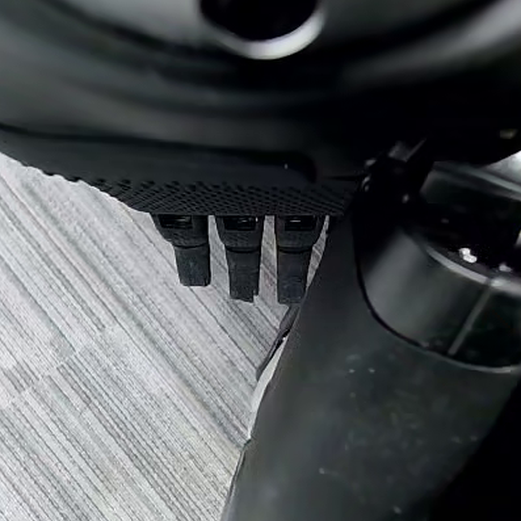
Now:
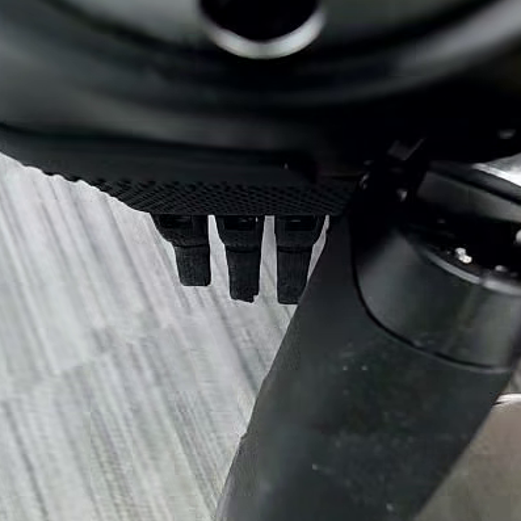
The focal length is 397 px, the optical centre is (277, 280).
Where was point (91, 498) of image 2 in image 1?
out of view
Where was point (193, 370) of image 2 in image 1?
[118, 387]
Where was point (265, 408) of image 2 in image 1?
on the gripper
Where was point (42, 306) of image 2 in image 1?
out of view
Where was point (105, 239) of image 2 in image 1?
out of view
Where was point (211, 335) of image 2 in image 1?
[128, 347]
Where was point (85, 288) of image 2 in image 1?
out of view
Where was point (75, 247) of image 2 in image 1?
out of view
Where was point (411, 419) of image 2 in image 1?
on the gripper
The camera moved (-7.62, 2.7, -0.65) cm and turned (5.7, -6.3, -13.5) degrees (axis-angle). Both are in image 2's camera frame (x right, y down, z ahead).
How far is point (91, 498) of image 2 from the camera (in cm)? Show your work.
In image 1: out of view, so can't triangulate
Depth by eye ~ 53.7 cm
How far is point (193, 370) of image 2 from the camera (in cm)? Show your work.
In image 1: (118, 387)
Lens distortion: small
Corrected for the turn = (118, 387) rotated by (-5.7, 6.3, 13.5) degrees = (138, 390)
Disparity in x = 138 - 193 = -55 px
Pixels from centre = 138 - 277 = -139 px
Depth = (focal length * move right - pixels from centre * move ahead) / disparity = (397 * (-7.62) - (-139) * (-0.65)) / (-55) = (-3025.14 - 90.35) / (-55) = -3115.49 / (-55) = 56.6 cm
